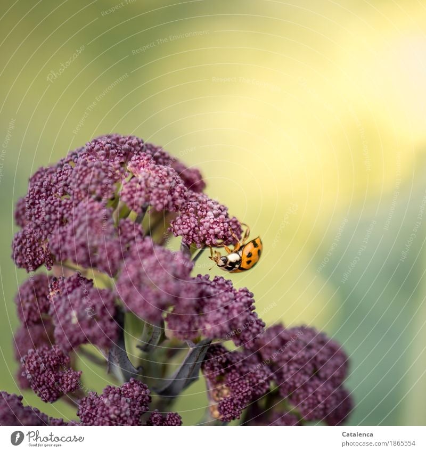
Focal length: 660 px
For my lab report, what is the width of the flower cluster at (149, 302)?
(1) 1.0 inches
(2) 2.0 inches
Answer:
(2) 2.0 inches
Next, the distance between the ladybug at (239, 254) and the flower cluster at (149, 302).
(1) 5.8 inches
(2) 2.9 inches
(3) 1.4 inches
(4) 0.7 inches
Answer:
(4) 0.7 inches
